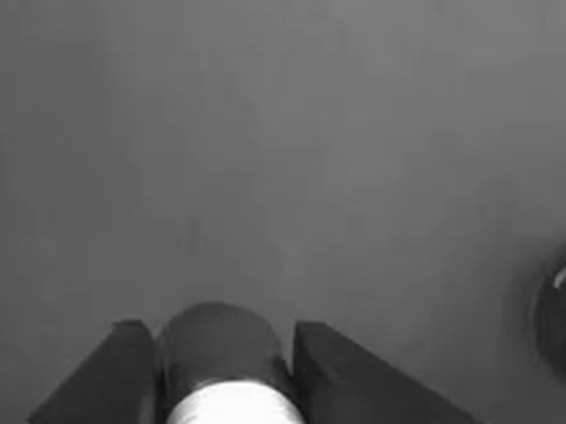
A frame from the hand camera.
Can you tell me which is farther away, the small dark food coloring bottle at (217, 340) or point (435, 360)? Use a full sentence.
From the camera's viewpoint, the farther of the small dark food coloring bottle at (217, 340) and point (435, 360) is point (435, 360).
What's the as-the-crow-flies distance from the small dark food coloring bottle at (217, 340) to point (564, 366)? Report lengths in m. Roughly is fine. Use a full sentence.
The straight-line distance between the small dark food coloring bottle at (217, 340) and point (564, 366) is 0.10 m.
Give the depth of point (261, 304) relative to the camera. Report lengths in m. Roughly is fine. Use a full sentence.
Point (261, 304) has a depth from the camera of 0.18 m.
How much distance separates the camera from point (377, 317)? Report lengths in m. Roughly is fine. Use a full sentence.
The camera is separated from point (377, 317) by 0.18 m.
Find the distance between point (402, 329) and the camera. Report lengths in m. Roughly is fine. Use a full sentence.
The estimated depth of point (402, 329) from the camera is 0.18 m.
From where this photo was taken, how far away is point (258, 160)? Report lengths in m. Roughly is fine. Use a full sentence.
Seen from the camera, point (258, 160) lies at a depth of 0.17 m.
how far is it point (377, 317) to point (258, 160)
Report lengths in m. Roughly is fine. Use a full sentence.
In the real scene, point (377, 317) and point (258, 160) are separated by 0.04 m, point to point.
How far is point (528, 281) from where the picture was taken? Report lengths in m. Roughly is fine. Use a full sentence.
The scene depth at point (528, 281) is 0.18 m.
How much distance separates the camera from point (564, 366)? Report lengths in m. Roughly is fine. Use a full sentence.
Measured from the camera, point (564, 366) is 0.18 m away.
